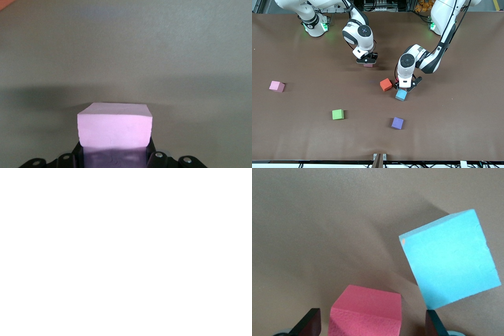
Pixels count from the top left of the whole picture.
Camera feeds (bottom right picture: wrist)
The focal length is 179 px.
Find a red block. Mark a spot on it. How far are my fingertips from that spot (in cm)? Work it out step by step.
Where the fingertips would meet: at (373, 318), depth ~ 16.4 cm
Red block: at (367, 323), depth ~ 13.8 cm
Ahead = object depth - fingertip depth = 13.8 - 16.4 = -2.6 cm
Right of the fingertips ~ -0.3 cm
Down from the fingertips ~ -0.6 cm
Straight-line distance = sqrt(ahead**2 + right**2 + down**2) = sqrt((-2.6)**2 + (-0.3)**2 + (-0.6)**2) = 2.7 cm
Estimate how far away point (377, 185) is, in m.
0.188
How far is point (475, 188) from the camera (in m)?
0.181
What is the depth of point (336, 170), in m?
0.189
